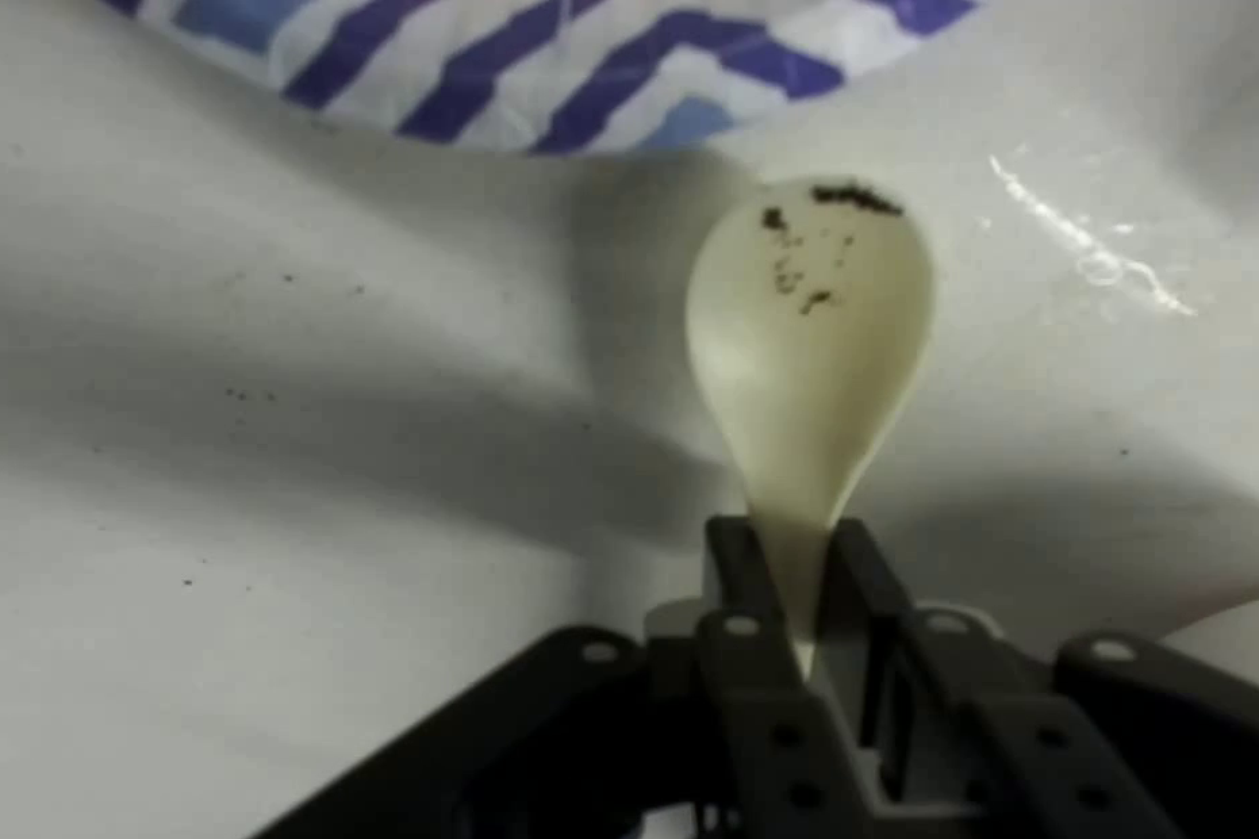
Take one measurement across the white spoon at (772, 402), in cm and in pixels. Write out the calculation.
Real size ≈ 3.1 cm
Edges: (692, 373), (880, 442)
Size in the image = √((880 - 692)² + (442 - 373)²) = 200 px
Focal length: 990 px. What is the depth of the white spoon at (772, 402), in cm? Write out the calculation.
Depth = focal length · real size / size in the image = 990 · 3.1 / 200 = 15.3 cm
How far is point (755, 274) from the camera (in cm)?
14.7
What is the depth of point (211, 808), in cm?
25.3
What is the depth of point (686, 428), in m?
0.177
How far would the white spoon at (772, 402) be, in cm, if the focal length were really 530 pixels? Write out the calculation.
Depth = focal length · real size / size in the image = 530 · 3.1 / 200 = 8.2 cm
